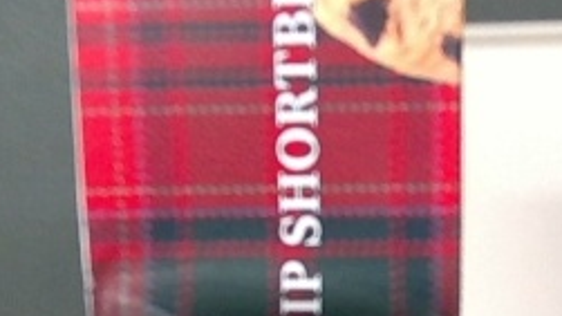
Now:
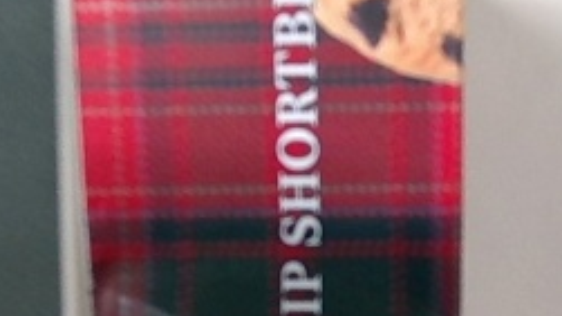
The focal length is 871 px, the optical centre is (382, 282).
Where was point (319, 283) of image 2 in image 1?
moved
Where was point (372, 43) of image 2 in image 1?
moved
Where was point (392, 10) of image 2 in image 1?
moved
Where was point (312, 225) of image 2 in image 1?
moved
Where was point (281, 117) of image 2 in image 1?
moved
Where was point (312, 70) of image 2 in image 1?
moved
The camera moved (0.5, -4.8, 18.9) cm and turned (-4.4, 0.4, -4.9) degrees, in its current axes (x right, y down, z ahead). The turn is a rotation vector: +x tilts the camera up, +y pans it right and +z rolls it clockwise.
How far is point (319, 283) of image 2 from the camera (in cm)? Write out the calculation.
Same point in image 1: it moved, so can't triangulate
Depth by eye: about 8.3 cm
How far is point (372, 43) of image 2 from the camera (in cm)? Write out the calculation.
Same point in image 1: it moved, so can't triangulate
Depth by eye: about 8.1 cm
